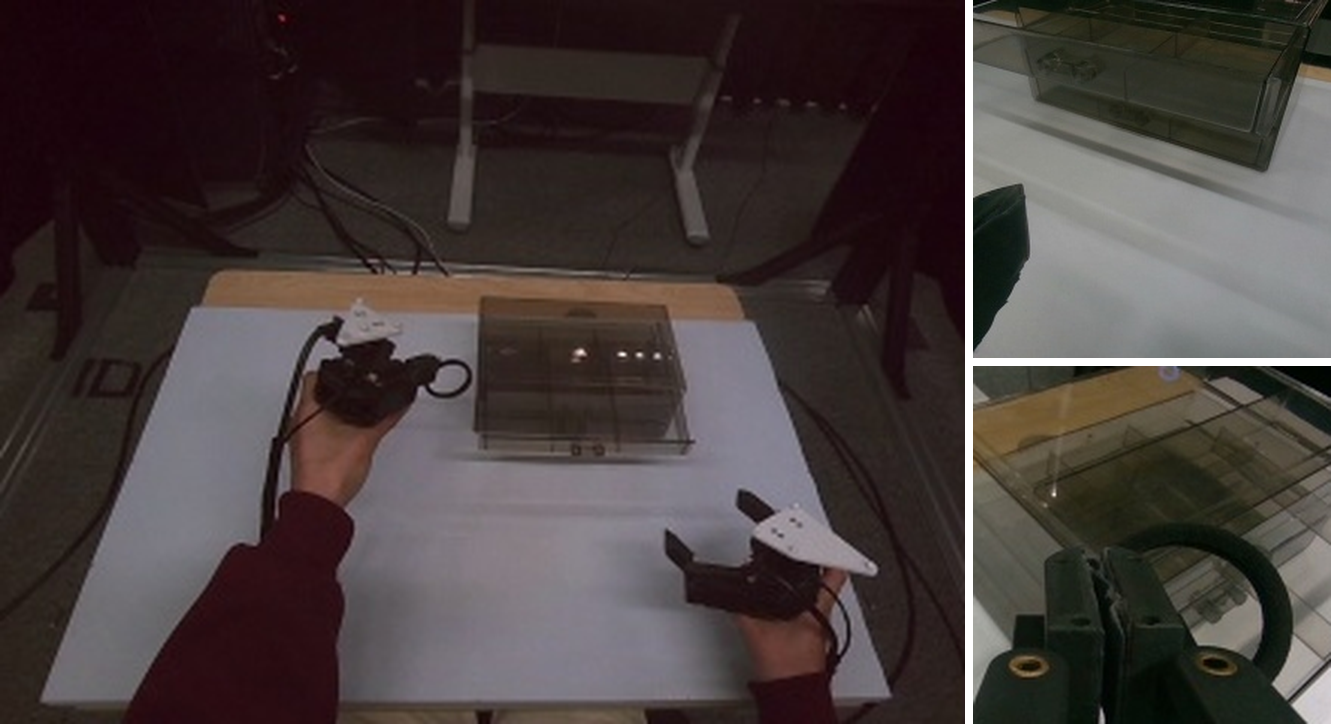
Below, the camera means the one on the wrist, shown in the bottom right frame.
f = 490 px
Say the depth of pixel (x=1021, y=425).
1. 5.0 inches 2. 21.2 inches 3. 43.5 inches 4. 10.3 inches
4
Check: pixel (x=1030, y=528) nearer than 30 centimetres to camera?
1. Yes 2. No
1
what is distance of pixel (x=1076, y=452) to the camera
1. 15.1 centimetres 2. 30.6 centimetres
2
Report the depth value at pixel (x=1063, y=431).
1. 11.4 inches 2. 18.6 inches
1
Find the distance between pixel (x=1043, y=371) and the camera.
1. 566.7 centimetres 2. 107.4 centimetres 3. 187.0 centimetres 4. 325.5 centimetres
3
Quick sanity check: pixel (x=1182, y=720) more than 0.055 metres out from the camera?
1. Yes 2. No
1
